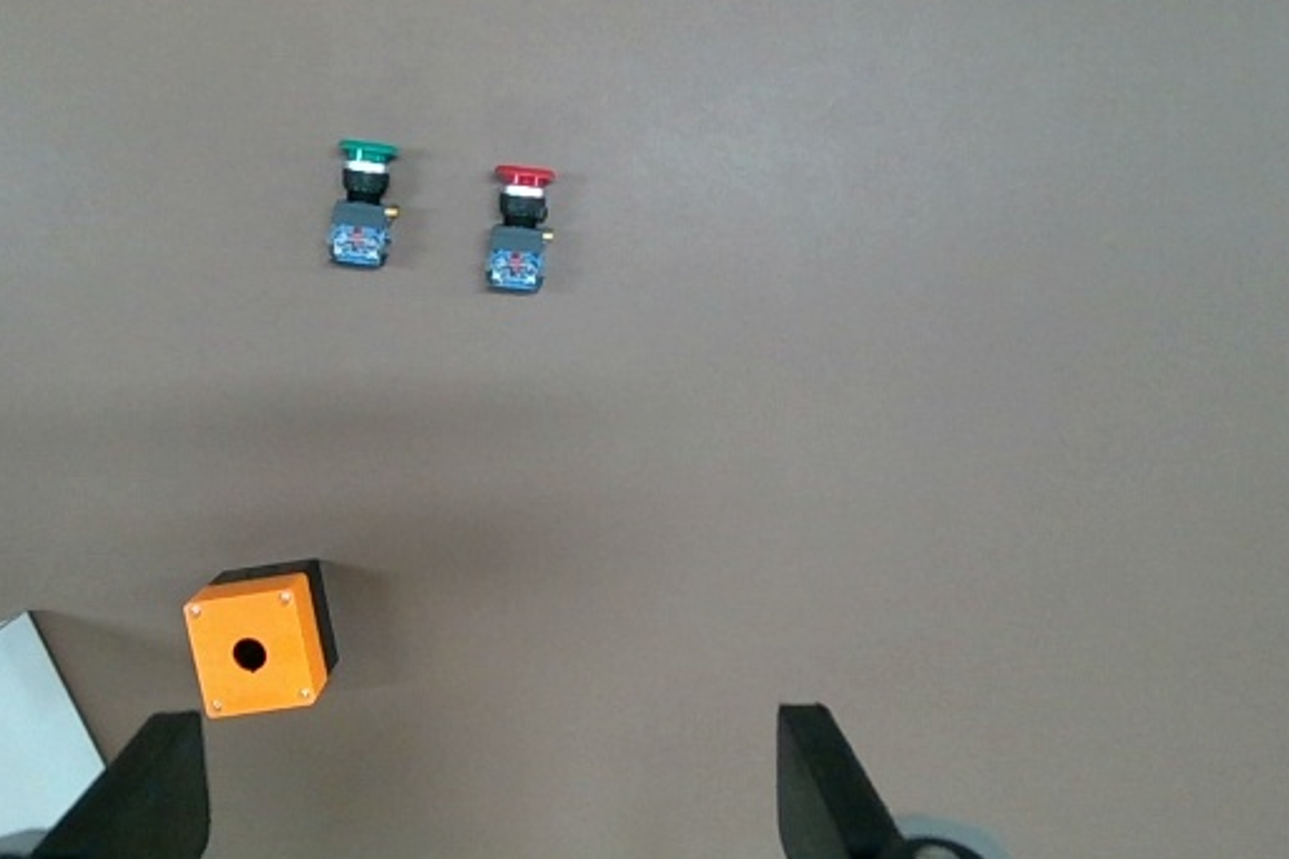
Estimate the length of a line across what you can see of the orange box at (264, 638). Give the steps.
True size ≈ 8.6 cm
Edge pixels: (193, 651), (329, 628)
Size in the image = sqrt((329 - 193)^2 + (651 - 628)^2) = 138 px
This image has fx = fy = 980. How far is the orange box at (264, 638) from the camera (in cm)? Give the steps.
Distance from the camera = focal length * true size / size in the image = 980 * 8.6 / 138 = 61.1 cm
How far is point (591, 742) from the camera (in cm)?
68.6
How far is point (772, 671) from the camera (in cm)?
67.6
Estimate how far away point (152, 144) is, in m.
0.638
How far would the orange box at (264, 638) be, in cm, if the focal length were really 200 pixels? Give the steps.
Distance from the camera = focal length * true size / size in the image = 200 * 8.6 / 138 = 12.5 cm
